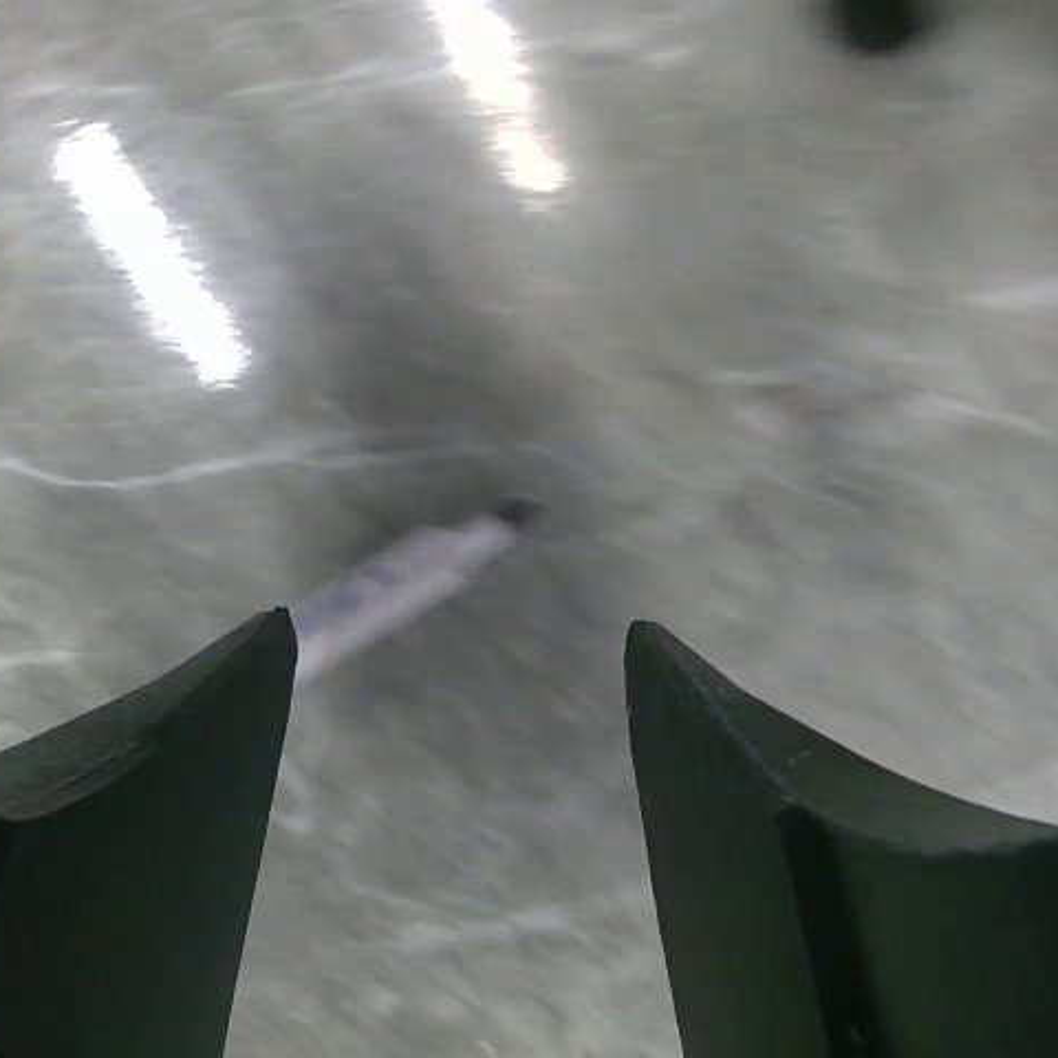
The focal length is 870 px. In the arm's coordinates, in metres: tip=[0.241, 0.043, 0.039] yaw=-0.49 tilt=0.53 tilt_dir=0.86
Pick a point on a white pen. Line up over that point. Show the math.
White pen: pixel (433, 563)
Where the gripper would land: (447, 558)
Error right in the image ≈ -0.003 m
Error up in the image ≈ -0.001 m
Image right, in the arm's axes = (cos(yaw), sin(yaw)) = (cos(-0.49), sin(-0.49)) = (0.882, -0.471)
Image up, in the arm's axes = (-sin(yaw), cos(yaw)) = (0.471, 0.882)
Move = error right × image right + error up × image up = -0.003 × (0.882, -0.471) + (-0.001) × (0.471, 0.882) = (-0.003, 0.001) m
Goal = tip + move = (0.241, 0.043) + (-0.003, 0.001) = (0.238, 0.044) m
Length of the move = √((-0.003)² + 0.001²) = 0.003 m
Lined up to begin with (within 0.02 m)? 0.003 < 0.02, so yes
